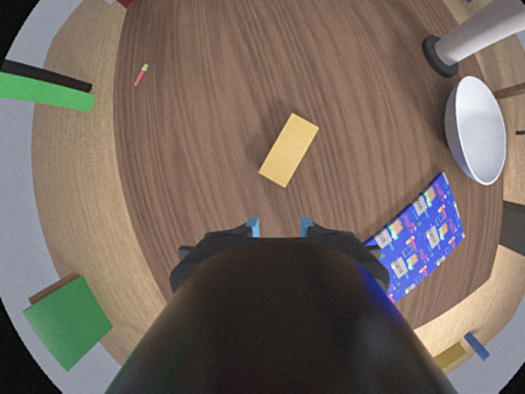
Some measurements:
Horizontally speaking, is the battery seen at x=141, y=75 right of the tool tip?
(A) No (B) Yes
A

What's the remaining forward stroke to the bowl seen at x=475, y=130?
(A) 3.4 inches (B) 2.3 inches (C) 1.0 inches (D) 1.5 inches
A

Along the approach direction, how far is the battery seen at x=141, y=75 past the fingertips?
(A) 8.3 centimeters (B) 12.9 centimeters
B

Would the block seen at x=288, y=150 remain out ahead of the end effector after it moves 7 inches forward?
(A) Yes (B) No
B

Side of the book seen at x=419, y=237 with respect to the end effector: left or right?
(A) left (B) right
B

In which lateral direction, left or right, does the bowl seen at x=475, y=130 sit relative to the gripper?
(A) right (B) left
A

